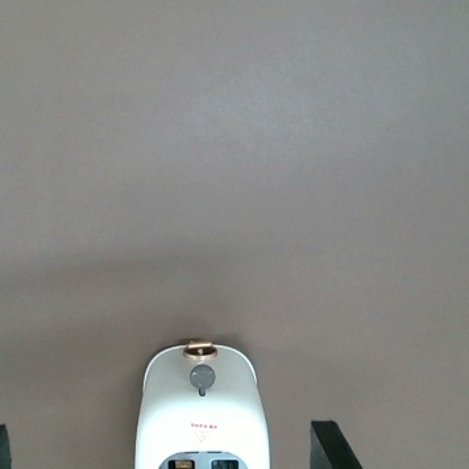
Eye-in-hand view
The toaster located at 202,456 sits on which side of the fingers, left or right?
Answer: right
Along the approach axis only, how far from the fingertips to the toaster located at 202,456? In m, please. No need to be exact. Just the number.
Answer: 0.30
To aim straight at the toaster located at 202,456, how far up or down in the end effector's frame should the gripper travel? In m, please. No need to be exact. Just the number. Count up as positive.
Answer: -0.18
